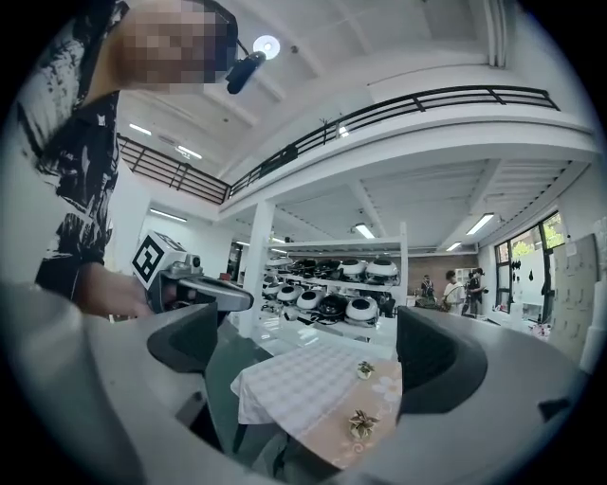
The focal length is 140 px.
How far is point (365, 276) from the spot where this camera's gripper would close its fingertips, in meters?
1.456

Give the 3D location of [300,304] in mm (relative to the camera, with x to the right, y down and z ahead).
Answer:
(-21, 775, 1638)

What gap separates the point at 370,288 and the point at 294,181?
5.673 ft

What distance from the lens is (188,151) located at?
4913 mm

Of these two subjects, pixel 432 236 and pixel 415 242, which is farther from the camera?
pixel 415 242

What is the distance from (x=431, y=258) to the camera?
4.964 m

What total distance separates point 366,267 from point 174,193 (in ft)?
15.821

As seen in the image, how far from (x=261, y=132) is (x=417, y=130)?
4.570m

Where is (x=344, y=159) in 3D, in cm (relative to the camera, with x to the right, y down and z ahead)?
(51.2, -96.4, 155.5)

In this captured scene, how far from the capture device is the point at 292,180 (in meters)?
2.079

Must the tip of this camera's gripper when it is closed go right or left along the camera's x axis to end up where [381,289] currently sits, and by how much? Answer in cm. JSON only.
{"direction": "right", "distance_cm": 69.0}

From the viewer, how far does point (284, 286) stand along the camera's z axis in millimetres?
2097

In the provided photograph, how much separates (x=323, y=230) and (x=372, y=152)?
3376 mm

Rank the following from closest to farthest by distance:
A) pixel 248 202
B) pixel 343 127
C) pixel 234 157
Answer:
1. pixel 343 127
2. pixel 248 202
3. pixel 234 157

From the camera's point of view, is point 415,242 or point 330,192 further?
point 415,242

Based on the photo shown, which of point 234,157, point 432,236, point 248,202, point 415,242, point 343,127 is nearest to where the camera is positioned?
point 343,127

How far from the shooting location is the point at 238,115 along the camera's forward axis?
3848 mm

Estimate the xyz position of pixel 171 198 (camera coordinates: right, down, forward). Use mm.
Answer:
(-3585, -1142, 3062)

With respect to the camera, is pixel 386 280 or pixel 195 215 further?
pixel 195 215

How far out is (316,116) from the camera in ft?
12.465

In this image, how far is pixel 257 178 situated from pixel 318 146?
5.829ft

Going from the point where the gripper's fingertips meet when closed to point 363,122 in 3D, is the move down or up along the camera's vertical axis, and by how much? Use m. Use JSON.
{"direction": "up", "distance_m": 1.923}

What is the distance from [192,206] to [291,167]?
3.371m

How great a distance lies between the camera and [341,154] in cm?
159.4

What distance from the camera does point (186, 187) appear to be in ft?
11.384

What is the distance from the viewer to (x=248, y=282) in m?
2.288

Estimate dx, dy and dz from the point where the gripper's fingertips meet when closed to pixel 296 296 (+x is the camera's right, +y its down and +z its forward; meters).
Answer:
(-0.069, 0.728, 1.784)
